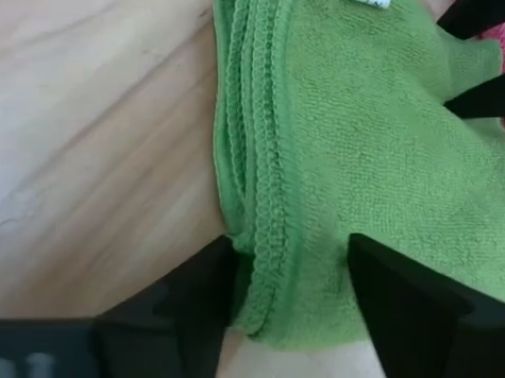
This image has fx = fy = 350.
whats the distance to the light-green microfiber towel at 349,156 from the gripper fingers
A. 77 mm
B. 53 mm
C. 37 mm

C

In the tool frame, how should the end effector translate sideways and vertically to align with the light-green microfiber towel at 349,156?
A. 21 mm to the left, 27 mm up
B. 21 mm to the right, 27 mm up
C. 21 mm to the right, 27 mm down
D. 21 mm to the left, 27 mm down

B

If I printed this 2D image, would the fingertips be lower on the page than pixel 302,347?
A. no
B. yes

A

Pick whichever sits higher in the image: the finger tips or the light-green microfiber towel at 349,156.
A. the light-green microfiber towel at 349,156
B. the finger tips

A

